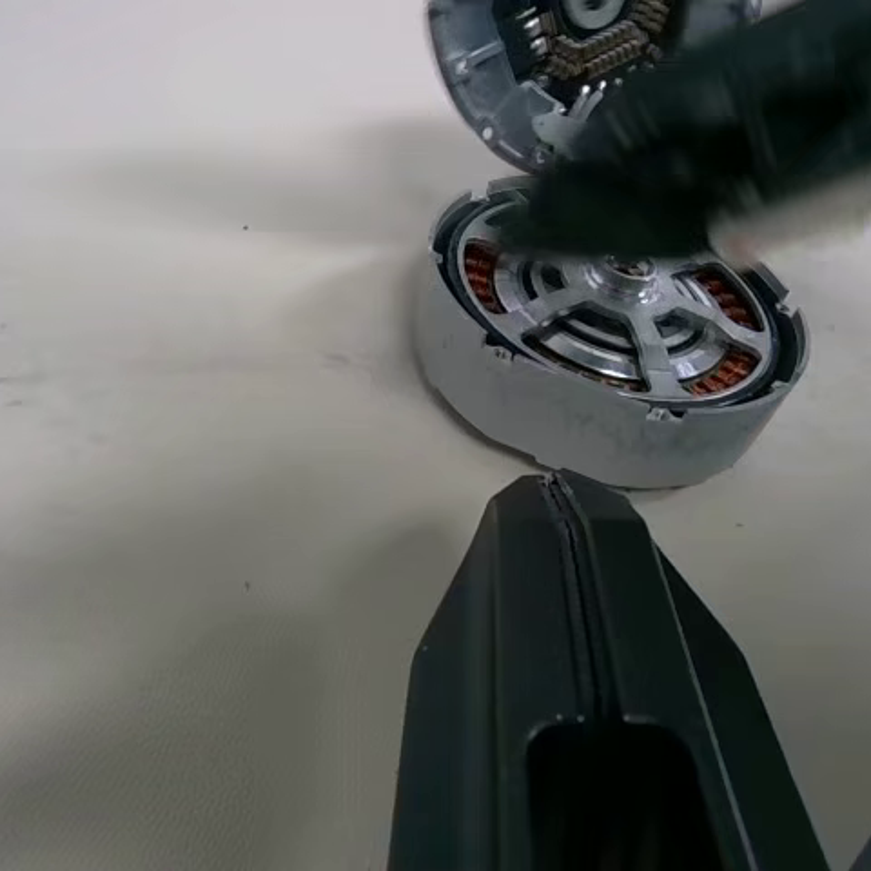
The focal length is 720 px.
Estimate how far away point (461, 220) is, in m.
0.156
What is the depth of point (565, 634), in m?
0.061
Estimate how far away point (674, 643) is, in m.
0.062
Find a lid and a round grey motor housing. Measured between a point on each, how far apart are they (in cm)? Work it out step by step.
Lid: pixel (528, 68), depth ≈ 13.8 cm
Round grey motor housing: pixel (634, 376), depth ≈ 14.3 cm
Offset in the image plane ≈ 6.3 cm
Depth offset = 14.3 - 13.8 = 0.5 cm
Straight-line distance = √(offset in the image plane² + depth offset²) = √(6.3² + 0.5²) = 6.3 cm
